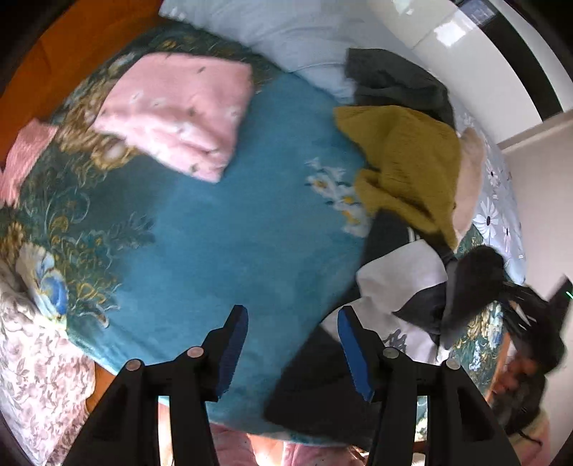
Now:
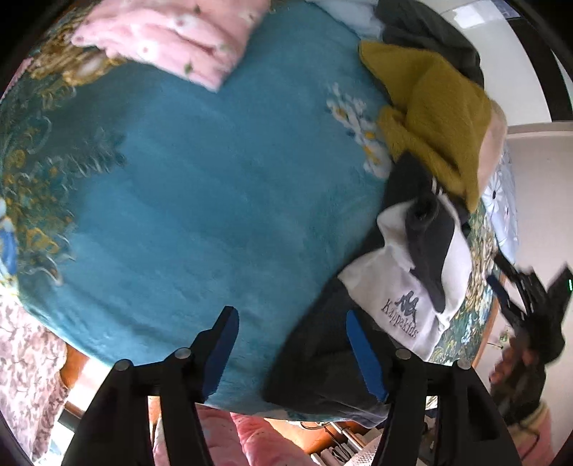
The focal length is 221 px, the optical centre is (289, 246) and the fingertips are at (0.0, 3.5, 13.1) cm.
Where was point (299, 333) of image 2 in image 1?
[293, 368]
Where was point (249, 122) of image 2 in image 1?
[244, 206]
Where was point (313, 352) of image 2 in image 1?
[305, 383]
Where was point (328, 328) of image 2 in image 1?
[317, 364]
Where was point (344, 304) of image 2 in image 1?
[330, 345]
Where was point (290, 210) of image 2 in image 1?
[280, 274]
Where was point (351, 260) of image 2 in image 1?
[334, 309]
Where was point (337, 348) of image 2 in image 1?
[328, 380]
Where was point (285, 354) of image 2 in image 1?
[282, 385]
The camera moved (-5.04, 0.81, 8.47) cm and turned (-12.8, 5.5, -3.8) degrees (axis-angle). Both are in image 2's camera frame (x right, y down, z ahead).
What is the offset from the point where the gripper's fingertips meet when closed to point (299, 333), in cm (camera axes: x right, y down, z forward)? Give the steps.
Match in image 1: (293, 368)
Lens distortion: noticeable, but triangulation still works here
With the camera's turn undone = (293, 368) rotated by (12.8, -5.5, 3.8) degrees = (266, 309)
Shift in x = 266 − 299 = -33 px
Pixels from centre = 266 − 289 = -23 px
Depth = (focal length × move right − pixels from centre × move ahead) / shift = (221 × (-5.04) − (-23) × 8.47) / (-33) = (-1113.84 − (-194.81)) / (-33) = -919.03 / (-33) = 27.8 cm
Right of the camera ≈ 1.4 cm
Down from the camera ≈ 11.6 cm
Offset = (right, down, depth) − fingertips = (1.4, 11.6, 27.8) − (0.0, 3.5, 13.1) = (1.4, 8.1, 14.7) cm
Would closing now pinch that exact spot? no
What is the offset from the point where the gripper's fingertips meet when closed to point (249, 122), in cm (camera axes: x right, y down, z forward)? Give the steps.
Match in image 1: (244, 206)
Lens distortion: too large to triangulate
Depth ≈ 24.7 cm
Right of the camera ≈ -5.1 cm
Down from the camera ≈ -15.9 cm
Offset = (right, down, depth) − fingertips = (-5.1, -15.9, 24.7) − (0.0, 3.5, 13.1) = (-5.1, -19.4, 11.6) cm
Would closing now pinch that exact spot? no
